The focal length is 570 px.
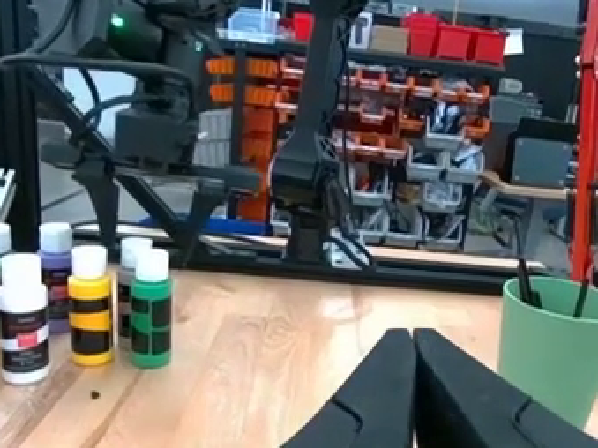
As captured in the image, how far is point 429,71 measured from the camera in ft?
6.96

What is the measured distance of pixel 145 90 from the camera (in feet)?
1.63

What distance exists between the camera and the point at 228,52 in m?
2.65

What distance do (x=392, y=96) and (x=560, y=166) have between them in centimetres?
70.2

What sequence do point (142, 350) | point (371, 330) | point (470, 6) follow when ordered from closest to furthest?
1. point (142, 350)
2. point (371, 330)
3. point (470, 6)

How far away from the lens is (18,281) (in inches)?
17.30

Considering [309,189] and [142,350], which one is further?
[309,189]

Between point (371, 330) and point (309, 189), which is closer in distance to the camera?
point (371, 330)

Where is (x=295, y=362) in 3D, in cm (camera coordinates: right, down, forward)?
(-0.2, 12.9, 52.7)

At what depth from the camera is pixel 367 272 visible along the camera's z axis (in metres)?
0.74

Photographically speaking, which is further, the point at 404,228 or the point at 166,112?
the point at 404,228

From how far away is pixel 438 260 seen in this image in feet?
2.69

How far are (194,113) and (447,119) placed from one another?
6.029 ft

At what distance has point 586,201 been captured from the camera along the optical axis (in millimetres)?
551

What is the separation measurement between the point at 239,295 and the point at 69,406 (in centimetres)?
26.1

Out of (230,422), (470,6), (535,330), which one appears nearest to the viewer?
(535,330)

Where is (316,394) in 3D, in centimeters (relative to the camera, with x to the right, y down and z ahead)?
(1.5, 14.3, 47.5)

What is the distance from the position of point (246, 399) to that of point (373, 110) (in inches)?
75.74

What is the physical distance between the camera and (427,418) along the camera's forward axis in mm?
85

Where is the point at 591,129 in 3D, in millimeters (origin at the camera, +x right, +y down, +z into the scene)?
(287, -93, 539)

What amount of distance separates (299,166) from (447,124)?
162.4cm

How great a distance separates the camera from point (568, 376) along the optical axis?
14.24 inches

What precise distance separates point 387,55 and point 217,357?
1788mm
